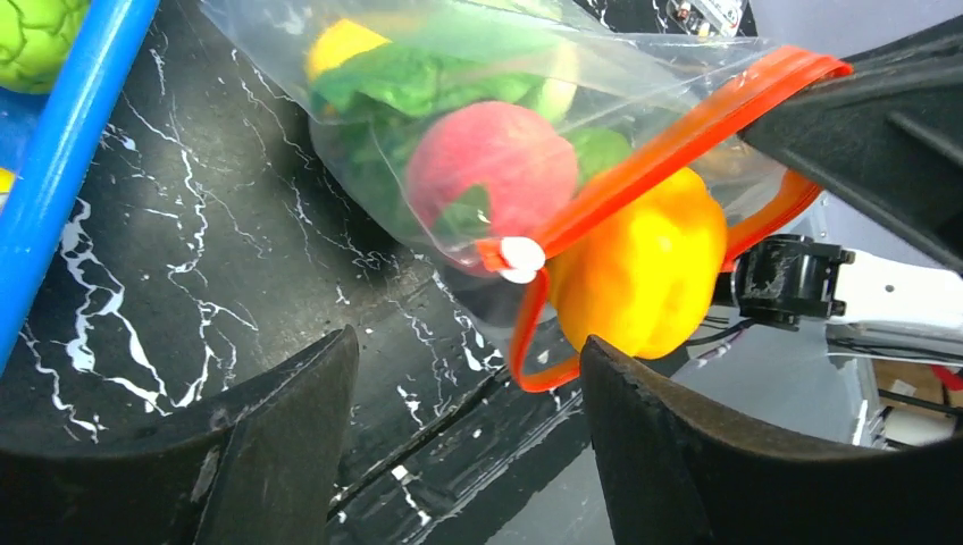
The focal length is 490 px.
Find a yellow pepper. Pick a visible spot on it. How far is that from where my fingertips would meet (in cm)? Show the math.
Where the fingertips would meet: pixel (466, 339), depth ~ 14.9 cm
Yellow pepper: pixel (633, 277), depth ~ 17.5 cm
Forward = object depth - fingertip depth = 17.5 - 14.9 = 2.6 cm
Right of the fingertips ~ 5.9 cm
Down from the fingertips ~ -1.9 cm
Distance = sqrt(forward**2 + right**2 + down**2) = sqrt(2.6**2 + 5.9**2 + (-1.9)**2) = 6.7 cm
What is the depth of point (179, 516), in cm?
6.1
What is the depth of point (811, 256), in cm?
42.8
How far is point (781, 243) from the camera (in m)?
0.442
